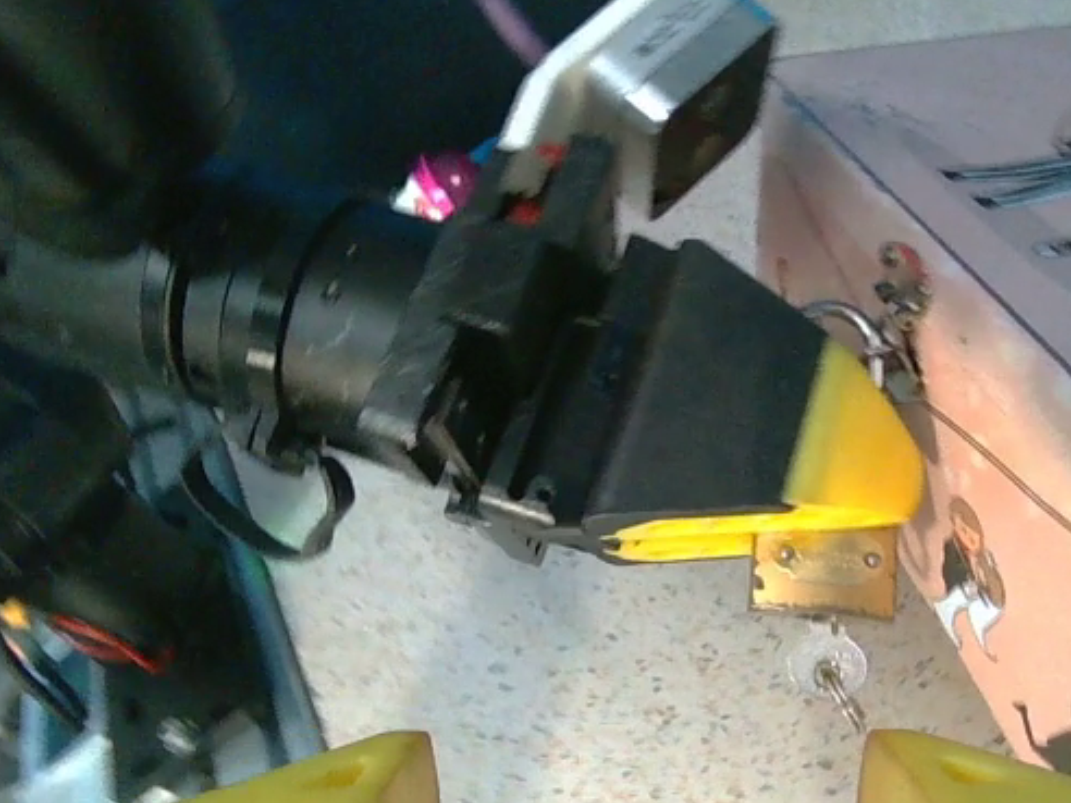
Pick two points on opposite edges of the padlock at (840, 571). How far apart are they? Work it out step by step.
Real size ~ 2.9 cm
Endpoints: (754, 568), (896, 573)
Size in pixels = sqrt((896 - 754)**2 + (573 - 568)**2) = 142 px
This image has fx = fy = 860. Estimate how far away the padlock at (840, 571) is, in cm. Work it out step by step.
Distance from the camera = focal length * real size / size in pixels = 860 * 2.9 / 142 = 17.6 cm
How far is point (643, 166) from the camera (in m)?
0.194
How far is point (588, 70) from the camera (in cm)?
18.0
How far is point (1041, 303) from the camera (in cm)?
15.5
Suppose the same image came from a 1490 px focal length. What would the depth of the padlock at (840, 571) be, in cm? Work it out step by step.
Distance from the camera = focal length * real size / size in pixels = 1490 * 2.9 / 142 = 30.4 cm
